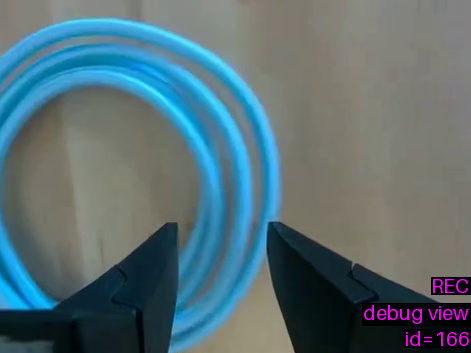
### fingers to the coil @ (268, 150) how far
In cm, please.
5.0

